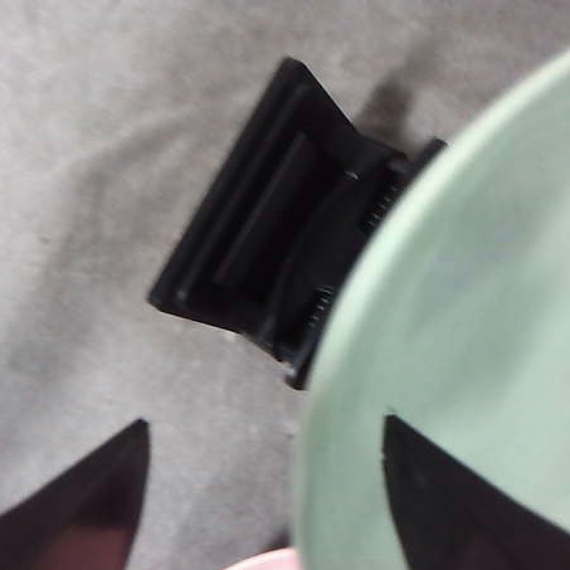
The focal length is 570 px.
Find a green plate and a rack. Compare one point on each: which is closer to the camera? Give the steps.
Green plate: at (505, 316), depth ≈ 15.7 cm
Rack: at (266, 240), depth ≈ 26.0 cm
Compare the depths: 15.7 < 26.0
Closer to the camera: green plate
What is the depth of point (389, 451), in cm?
10.9
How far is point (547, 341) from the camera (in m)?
0.17
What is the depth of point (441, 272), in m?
0.13
